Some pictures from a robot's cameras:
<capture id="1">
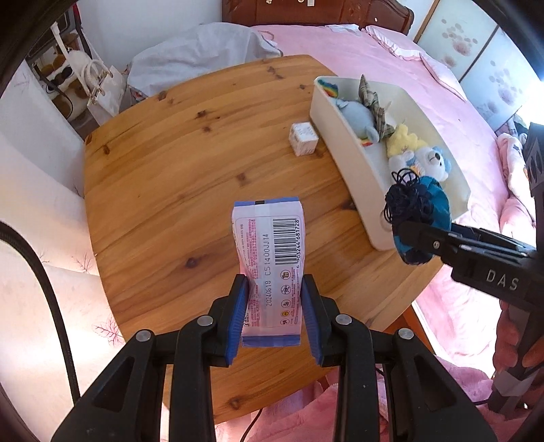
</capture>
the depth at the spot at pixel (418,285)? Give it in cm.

27.7 centimeters

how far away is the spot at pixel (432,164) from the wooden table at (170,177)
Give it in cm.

44.1 centimeters

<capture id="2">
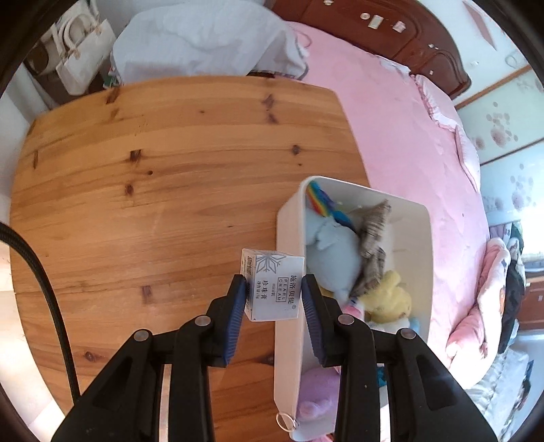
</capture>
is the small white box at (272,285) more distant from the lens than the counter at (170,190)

No

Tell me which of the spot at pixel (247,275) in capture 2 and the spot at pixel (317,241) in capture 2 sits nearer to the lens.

The spot at pixel (247,275) in capture 2

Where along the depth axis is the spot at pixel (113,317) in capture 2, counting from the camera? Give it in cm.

18.5 centimeters

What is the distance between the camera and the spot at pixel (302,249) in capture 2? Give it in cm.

18.4 centimeters

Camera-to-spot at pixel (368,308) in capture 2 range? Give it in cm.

25.1 centimeters

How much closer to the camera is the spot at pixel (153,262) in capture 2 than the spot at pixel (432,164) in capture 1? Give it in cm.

4.9 centimeters

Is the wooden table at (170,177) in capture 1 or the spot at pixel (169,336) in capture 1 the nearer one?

The spot at pixel (169,336) in capture 1

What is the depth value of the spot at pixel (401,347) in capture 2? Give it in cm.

5.7 centimeters

